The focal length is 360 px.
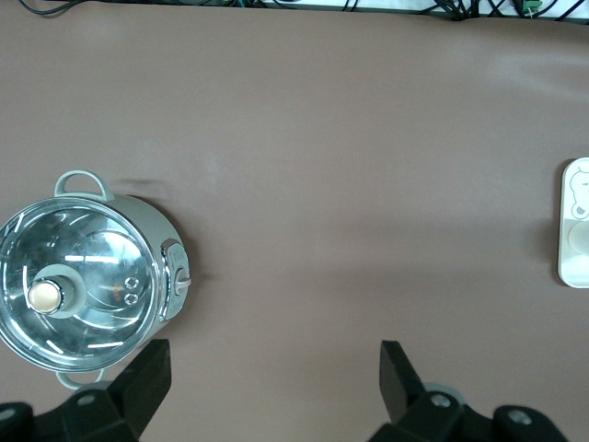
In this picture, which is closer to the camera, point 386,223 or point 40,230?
point 40,230

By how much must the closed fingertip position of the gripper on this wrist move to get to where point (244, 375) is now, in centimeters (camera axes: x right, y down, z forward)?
(-8.3, 20.2, 46.1)

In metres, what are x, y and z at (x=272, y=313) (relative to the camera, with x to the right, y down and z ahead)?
(-0.043, 0.153, 0.618)

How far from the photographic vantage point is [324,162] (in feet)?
1.974

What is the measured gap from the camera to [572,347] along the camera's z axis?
62.3 cm

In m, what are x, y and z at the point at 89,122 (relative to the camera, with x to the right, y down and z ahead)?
(-0.350, -0.172, 0.595)

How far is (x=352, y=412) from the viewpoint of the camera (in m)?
0.630

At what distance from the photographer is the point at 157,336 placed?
62.2cm

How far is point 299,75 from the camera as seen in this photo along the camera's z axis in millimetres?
592

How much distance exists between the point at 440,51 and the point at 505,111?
0.493 ft

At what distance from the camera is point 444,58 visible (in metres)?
0.590

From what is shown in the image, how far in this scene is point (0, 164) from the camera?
0.598 metres

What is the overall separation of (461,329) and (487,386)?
0.115 m

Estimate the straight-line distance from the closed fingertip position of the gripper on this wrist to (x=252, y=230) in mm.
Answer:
453

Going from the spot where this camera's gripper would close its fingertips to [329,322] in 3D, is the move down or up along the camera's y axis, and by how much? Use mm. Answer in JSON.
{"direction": "down", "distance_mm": 107}

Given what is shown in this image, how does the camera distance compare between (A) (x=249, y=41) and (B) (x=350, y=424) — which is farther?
(B) (x=350, y=424)

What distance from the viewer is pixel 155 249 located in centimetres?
48.6

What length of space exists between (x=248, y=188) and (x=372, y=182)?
210 mm

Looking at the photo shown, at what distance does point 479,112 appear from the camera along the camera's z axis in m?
0.596

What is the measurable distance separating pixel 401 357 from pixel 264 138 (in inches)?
20.23

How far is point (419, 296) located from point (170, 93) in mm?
545

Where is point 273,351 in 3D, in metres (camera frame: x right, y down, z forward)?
(-0.041, 0.221, 0.623)

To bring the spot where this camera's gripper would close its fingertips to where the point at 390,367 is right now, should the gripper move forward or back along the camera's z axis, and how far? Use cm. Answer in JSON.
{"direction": "back", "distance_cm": 3.3}

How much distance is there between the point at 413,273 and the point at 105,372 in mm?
567

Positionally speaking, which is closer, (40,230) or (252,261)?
(40,230)
